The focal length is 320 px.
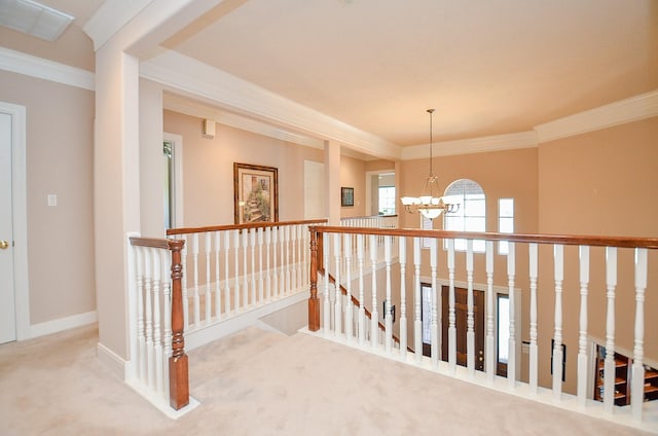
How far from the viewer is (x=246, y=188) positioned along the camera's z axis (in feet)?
16.1

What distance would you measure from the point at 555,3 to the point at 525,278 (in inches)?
195

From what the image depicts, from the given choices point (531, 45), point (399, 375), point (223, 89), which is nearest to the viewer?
point (399, 375)

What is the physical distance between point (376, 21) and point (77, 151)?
2965 mm

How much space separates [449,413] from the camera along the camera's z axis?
1.71 meters

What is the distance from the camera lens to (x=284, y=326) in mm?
3854

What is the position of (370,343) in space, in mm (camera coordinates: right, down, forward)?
(327, 990, 2518)

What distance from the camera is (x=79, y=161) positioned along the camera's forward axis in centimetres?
308

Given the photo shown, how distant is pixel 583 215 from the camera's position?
462cm

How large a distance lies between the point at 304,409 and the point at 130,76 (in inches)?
95.0

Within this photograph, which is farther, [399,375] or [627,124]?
[627,124]

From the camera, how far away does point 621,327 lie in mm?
4012

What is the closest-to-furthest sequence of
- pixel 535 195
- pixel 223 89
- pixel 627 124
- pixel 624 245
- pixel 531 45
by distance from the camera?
pixel 624 245, pixel 531 45, pixel 223 89, pixel 627 124, pixel 535 195

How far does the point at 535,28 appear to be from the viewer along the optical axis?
8.25 ft

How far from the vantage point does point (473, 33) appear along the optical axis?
2578 millimetres

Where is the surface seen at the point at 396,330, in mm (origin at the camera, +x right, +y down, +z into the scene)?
(1463, 2446, 6957)

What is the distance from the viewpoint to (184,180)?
4.09 metres

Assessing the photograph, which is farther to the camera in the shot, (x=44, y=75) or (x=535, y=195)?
(x=535, y=195)

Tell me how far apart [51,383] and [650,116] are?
645 cm

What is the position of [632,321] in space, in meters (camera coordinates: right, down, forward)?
(3.75, 1.28, 3.96)

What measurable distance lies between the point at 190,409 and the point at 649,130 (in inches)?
219

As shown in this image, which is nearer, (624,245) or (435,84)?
(624,245)

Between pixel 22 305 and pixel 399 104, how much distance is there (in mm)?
4536
